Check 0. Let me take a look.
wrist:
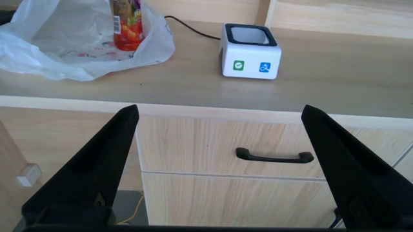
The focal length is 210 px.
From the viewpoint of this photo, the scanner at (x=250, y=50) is 0.356 m away.
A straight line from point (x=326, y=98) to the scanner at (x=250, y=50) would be 0.150 m long.
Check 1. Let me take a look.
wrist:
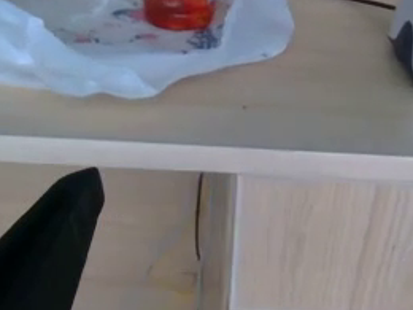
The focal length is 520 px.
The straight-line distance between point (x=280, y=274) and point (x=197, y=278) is 0.679 m.
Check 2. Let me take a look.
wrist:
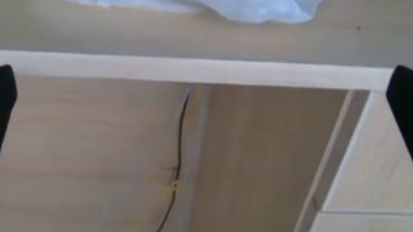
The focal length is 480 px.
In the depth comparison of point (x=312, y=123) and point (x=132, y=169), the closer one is point (x=312, y=123).
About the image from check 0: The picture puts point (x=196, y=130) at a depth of 0.334 m.
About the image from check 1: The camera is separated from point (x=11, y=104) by 0.366 m.
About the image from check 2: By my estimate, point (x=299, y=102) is 0.467 m from the camera.
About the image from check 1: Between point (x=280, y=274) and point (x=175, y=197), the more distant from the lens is point (x=175, y=197).
